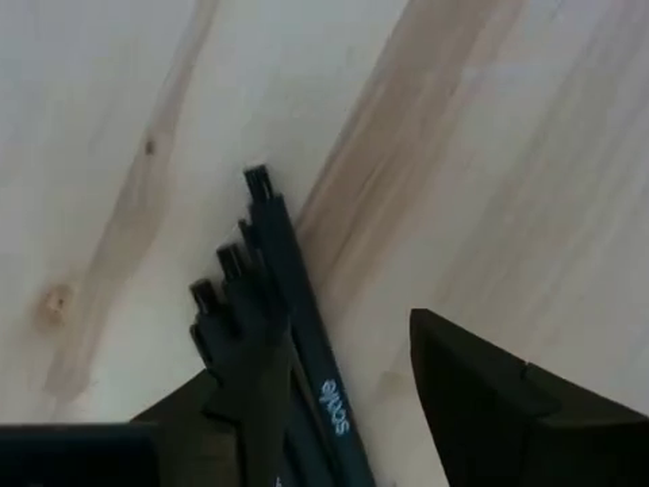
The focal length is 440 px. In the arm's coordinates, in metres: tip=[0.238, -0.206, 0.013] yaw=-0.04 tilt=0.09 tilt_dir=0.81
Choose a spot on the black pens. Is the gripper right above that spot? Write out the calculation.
Black pens: at (295, 291)
Spot straight below the gripper: (335, 289)
Gap right in the image ≈ -0.012 m
Gap up in the image ≈ 0.003 m
Image right, in the arm's axes = (cos(yaw), sin(yaw)) = (cos(-0.04), sin(-0.04)) = (0.999, -0.040)
Image up, in the arm's axes = (-sin(yaw), cos(yaw)) = (0.040, 0.999)
Move = gap right * image right + gap up * image up = -0.012 * (0.999, -0.040) + 0.003 * (0.040, 0.999) = (-0.012, 0.003) m
New position = tip + move = (0.238, -0.206) + (-0.012, 0.003) = (0.226, -0.203) m
Distance to move = sqrt((-0.012)^2 + 0.003^2) = 0.012 m
Lined up (within 0.02 m)? 0.012 < 0.02, so yes
